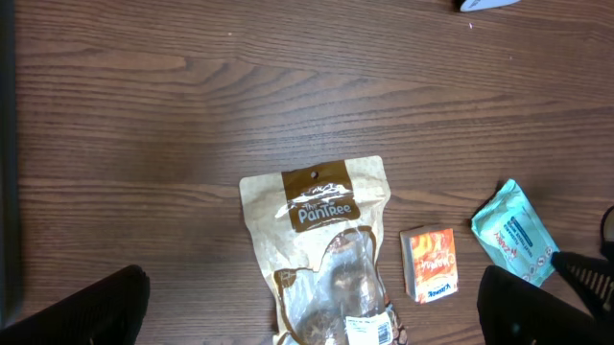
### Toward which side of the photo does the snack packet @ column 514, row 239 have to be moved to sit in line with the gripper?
left

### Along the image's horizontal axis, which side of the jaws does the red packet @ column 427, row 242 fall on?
right

